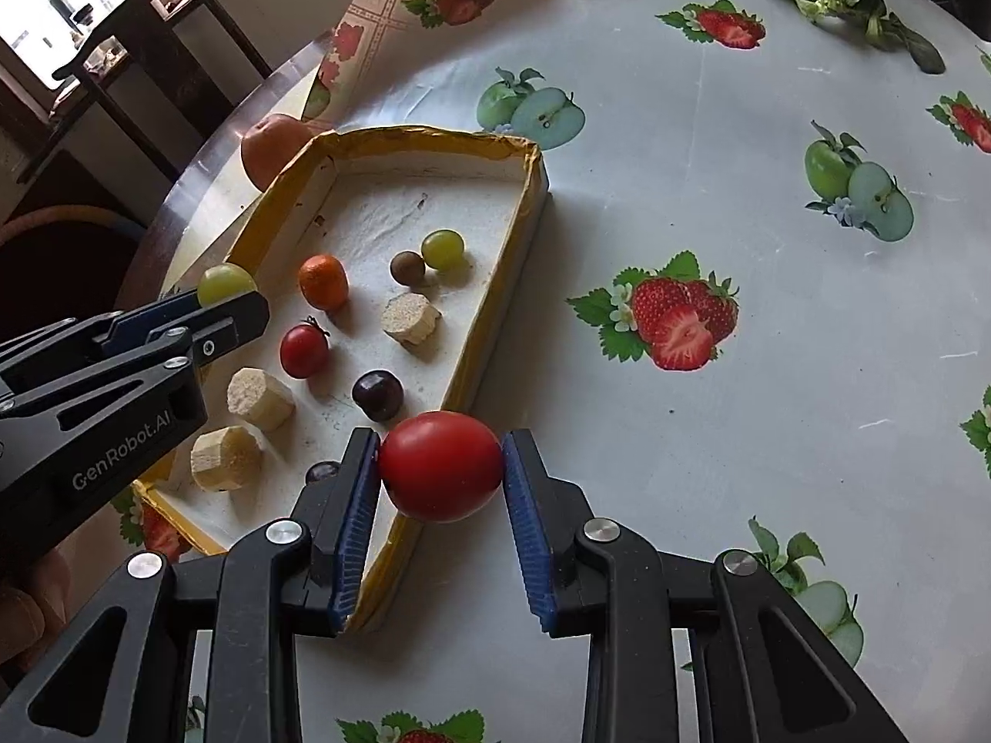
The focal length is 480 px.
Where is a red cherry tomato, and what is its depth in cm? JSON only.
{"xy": [440, 462], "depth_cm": 11.0}
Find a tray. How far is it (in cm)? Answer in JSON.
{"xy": [359, 198], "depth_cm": 35.8}
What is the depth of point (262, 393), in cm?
25.9
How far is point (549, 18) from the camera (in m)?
0.351
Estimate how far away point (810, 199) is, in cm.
22.6
